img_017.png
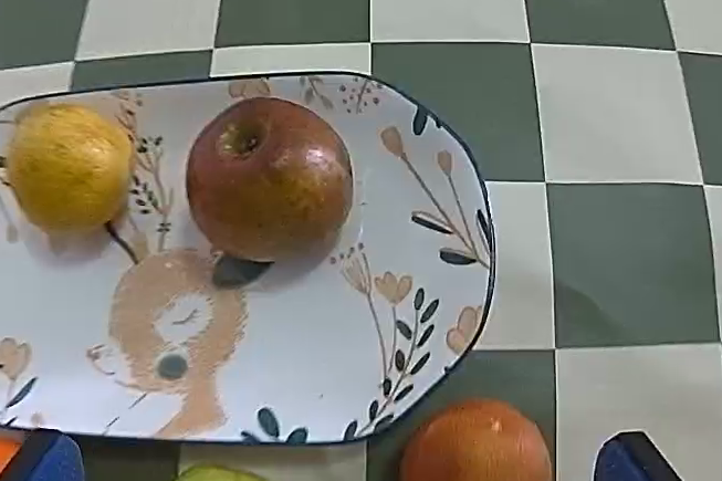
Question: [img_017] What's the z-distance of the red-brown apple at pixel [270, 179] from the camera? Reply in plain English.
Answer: Around 24.2 centimeters.

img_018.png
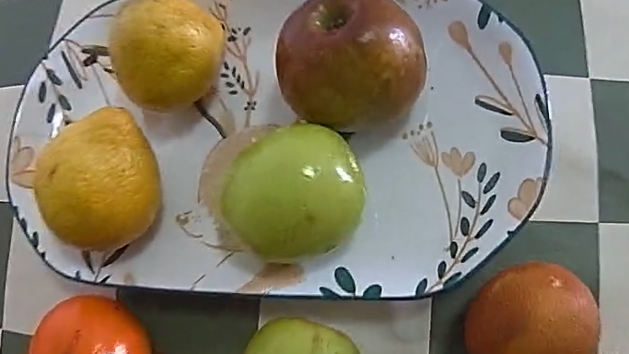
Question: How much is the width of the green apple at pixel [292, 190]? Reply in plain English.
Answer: 5.6 centimeters or so.

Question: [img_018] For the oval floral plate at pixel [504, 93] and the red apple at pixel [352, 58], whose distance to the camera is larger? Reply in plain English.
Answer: The oval floral plate is further away.

